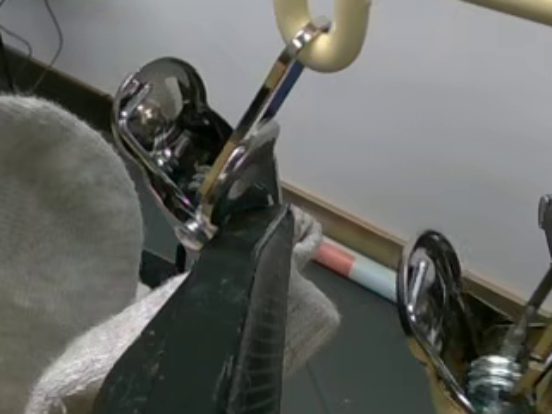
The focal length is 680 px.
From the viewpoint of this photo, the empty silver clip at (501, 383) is 7.8 centimetres away.
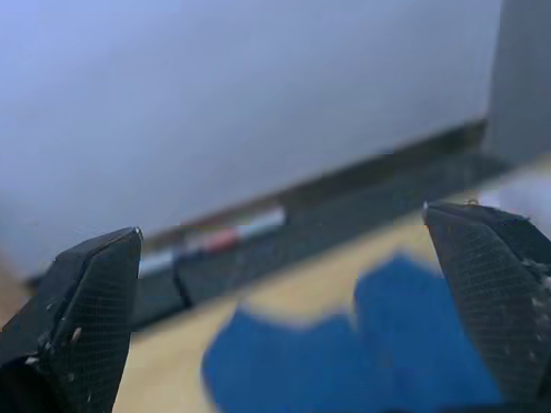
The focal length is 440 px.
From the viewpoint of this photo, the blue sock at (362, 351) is 25.2 centimetres away.
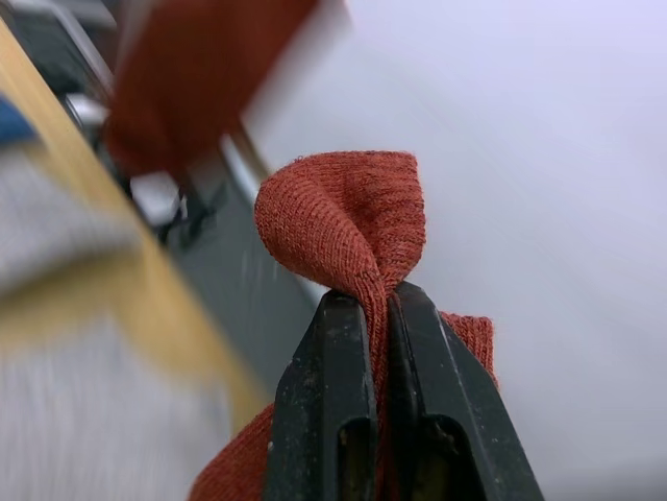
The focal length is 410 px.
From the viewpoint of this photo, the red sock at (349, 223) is 10.0 centimetres away.
